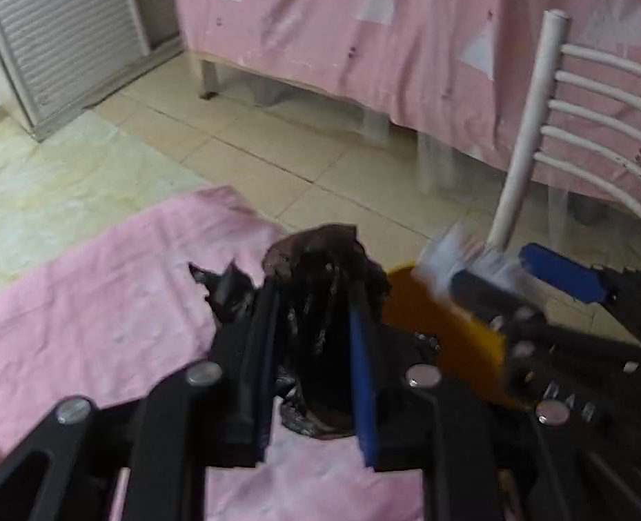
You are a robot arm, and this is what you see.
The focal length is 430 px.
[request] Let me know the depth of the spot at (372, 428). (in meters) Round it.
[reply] 0.07 meters
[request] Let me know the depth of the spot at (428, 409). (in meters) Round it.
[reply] 0.08 meters
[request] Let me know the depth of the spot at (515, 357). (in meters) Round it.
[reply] 0.14 meters
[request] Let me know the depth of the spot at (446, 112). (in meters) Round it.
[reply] 1.11 meters
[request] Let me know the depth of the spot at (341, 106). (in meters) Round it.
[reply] 1.60 meters
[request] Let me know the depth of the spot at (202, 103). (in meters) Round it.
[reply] 1.78 meters
